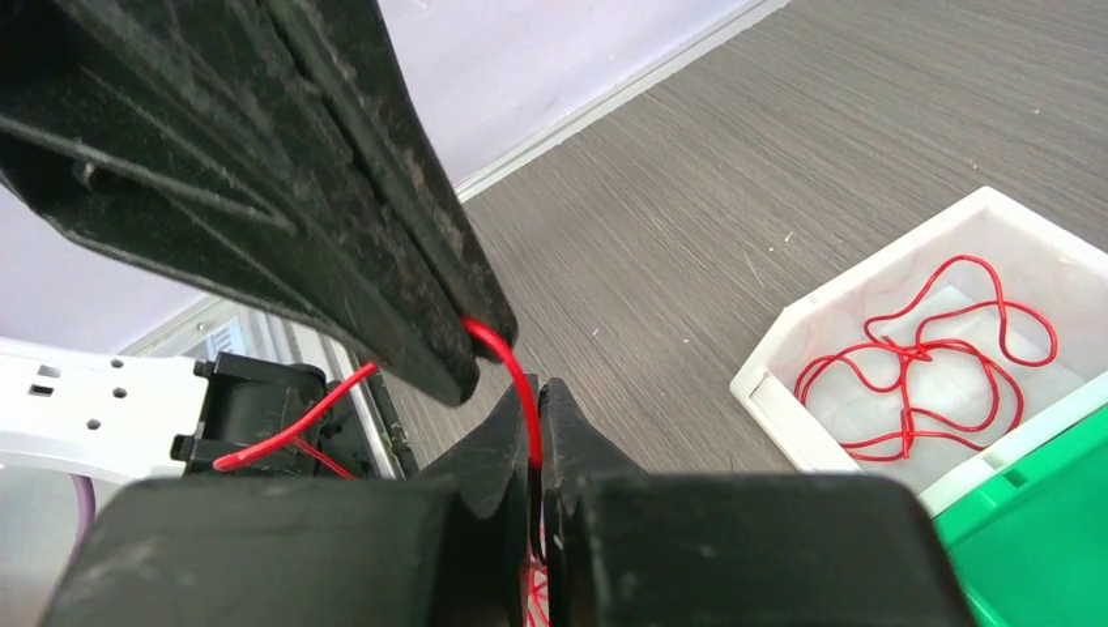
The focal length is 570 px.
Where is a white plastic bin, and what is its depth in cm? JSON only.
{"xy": [1052, 268], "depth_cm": 29.9}
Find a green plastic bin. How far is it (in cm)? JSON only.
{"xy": [1025, 528], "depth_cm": 29.1}
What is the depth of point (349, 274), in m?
0.082
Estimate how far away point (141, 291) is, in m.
0.567
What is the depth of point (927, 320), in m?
0.361
